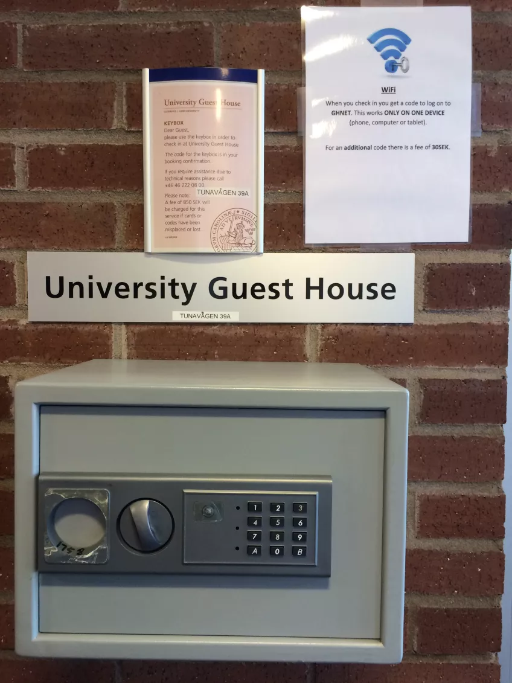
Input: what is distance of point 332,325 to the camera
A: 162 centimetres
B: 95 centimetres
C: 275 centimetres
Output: B
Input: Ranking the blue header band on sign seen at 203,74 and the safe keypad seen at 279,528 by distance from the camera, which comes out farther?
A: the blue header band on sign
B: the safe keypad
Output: A
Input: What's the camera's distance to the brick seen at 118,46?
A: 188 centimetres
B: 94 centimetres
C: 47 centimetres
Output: B
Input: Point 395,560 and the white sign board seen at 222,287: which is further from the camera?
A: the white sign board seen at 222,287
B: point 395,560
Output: A
